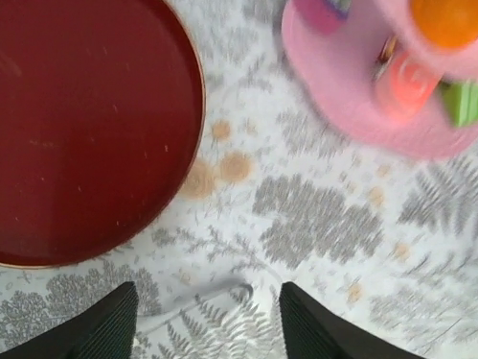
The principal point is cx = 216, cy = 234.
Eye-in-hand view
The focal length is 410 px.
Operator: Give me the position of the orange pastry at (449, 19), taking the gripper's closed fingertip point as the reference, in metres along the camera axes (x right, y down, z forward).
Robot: (0.169, -0.173, 0.142)
